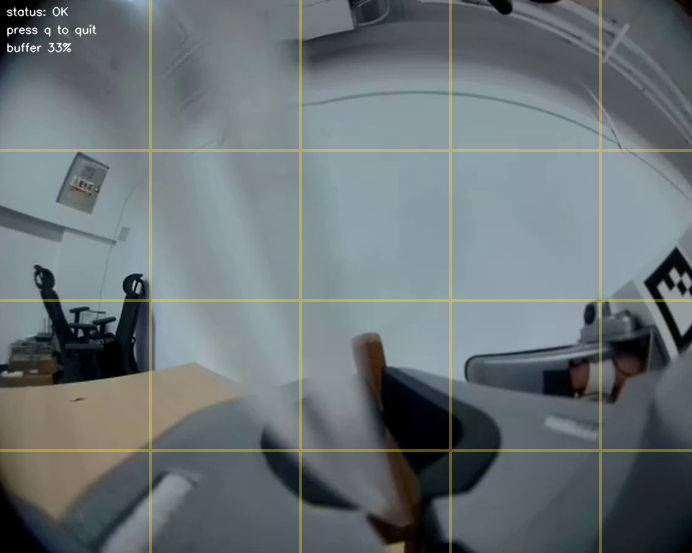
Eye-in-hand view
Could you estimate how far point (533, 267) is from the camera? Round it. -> 44 cm or so.
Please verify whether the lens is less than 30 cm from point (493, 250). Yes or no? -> No
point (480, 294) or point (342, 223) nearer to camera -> Point (480, 294) is closest.
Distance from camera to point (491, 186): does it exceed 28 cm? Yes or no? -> Yes
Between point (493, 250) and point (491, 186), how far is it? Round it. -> 24 cm
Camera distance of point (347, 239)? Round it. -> About 62 cm.
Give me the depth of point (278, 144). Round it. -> That's 80 cm.
